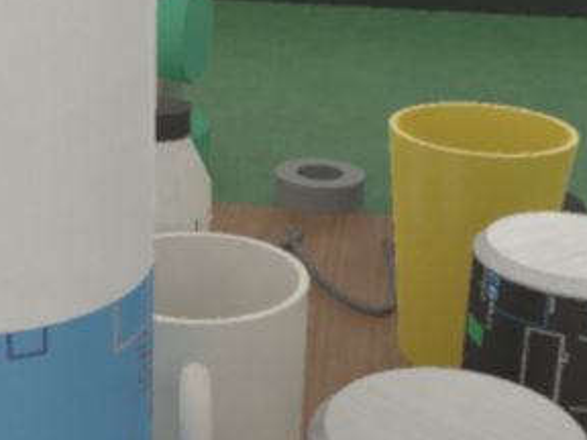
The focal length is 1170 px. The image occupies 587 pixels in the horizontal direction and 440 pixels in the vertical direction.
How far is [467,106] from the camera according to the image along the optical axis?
0.586 meters

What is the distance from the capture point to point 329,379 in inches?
21.83

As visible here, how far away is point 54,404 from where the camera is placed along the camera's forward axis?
258 millimetres

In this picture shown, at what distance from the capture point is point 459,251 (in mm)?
533

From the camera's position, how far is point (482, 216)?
0.524m

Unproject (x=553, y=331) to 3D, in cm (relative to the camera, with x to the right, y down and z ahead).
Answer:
(8.0, 3.4, 37.7)

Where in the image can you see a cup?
[461,206]

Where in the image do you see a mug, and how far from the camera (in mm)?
[243,404], 394 mm

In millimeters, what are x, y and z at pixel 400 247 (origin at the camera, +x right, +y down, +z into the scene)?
(50, 13, 560)

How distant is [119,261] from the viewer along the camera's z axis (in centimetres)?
26.1

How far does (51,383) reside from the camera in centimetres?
25.6

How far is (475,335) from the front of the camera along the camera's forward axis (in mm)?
401

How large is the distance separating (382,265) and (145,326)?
1.348ft
